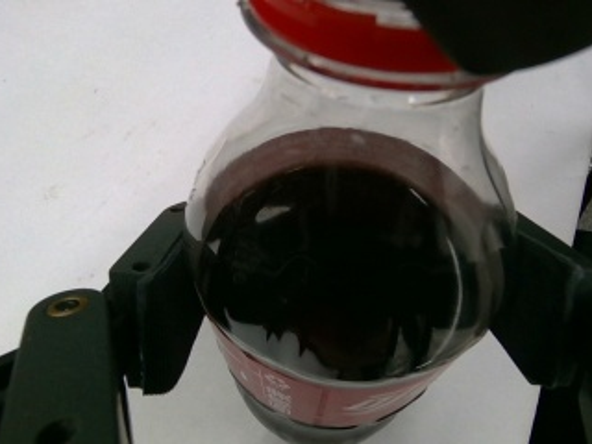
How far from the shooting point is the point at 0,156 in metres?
0.26

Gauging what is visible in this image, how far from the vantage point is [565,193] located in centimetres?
23.2

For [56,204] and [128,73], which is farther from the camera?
[128,73]

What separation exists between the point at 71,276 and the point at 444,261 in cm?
20.3

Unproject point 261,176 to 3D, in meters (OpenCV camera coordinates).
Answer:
(-0.006, -0.008, 0.069)

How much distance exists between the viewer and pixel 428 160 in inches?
2.51

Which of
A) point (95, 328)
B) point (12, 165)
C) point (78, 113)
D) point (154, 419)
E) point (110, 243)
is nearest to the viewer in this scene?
point (95, 328)

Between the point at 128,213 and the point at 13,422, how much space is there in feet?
0.65

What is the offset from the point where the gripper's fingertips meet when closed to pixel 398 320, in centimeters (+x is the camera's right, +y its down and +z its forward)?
(0.4, 1.1, -4.3)

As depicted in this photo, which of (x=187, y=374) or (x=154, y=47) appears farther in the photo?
(x=154, y=47)

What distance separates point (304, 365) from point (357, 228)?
0.03 metres

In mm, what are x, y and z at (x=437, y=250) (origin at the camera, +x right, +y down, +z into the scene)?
(24, 5, 68)

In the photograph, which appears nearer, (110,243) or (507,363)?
(507,363)

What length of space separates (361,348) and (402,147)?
0.04 meters

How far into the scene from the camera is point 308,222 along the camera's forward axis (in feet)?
0.22

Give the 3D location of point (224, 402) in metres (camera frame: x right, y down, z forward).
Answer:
(-0.031, 0.080, 0.178)

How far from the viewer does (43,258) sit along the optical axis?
21.7 centimetres

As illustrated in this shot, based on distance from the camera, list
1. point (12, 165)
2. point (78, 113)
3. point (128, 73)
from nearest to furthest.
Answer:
point (12, 165) < point (78, 113) < point (128, 73)

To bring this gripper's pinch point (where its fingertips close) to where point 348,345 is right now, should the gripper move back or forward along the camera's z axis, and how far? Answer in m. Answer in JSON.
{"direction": "back", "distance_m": 0.042}

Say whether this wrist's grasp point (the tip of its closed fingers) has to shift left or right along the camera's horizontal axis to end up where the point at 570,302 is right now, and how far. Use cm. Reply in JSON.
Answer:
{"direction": "right", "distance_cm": 3.3}

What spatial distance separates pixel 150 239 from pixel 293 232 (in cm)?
3.2

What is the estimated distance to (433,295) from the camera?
69 mm

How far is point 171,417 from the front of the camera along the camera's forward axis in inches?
6.88

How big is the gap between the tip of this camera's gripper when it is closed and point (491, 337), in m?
0.12

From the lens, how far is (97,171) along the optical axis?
0.815 feet

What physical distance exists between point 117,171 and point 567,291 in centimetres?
24.3

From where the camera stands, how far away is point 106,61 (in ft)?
1.00
